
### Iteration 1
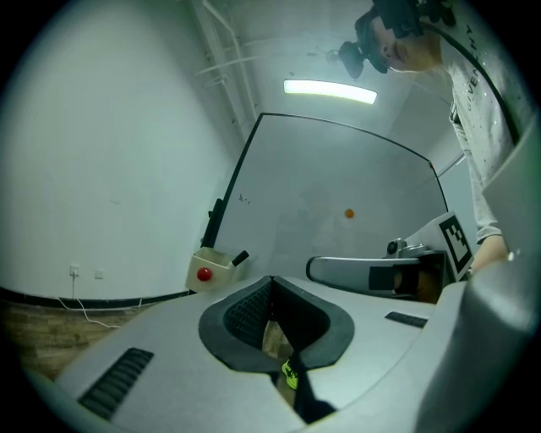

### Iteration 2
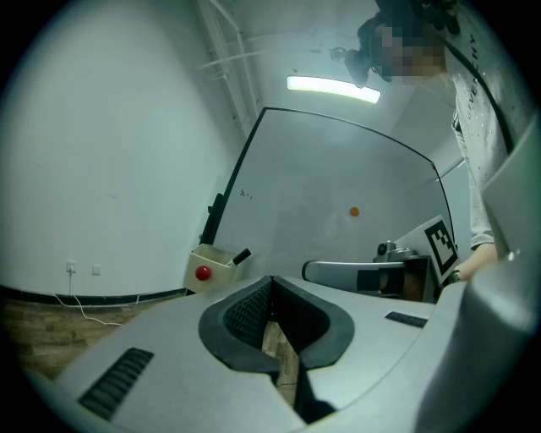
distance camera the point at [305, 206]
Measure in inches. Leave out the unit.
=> 15.8
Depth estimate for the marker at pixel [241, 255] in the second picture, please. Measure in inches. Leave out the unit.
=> 10.1
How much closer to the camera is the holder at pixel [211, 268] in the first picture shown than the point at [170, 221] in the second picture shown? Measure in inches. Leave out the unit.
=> 48.1
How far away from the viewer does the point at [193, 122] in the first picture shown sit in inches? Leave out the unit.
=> 56.4
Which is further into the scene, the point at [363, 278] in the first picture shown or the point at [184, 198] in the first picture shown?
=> point at [184, 198] in the first picture shown
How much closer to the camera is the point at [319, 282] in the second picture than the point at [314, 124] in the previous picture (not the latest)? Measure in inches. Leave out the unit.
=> 18.1
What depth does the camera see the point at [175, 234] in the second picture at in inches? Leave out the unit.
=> 62.7
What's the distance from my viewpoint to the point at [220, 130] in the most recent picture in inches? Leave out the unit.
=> 79.0
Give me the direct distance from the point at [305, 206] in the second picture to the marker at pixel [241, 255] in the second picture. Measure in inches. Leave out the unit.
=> 10.0
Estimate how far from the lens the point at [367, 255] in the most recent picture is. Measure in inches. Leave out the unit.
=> 13.4
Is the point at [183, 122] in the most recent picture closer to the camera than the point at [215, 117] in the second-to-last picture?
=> yes
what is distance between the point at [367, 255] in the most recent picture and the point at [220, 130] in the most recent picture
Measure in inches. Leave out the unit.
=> 105.2
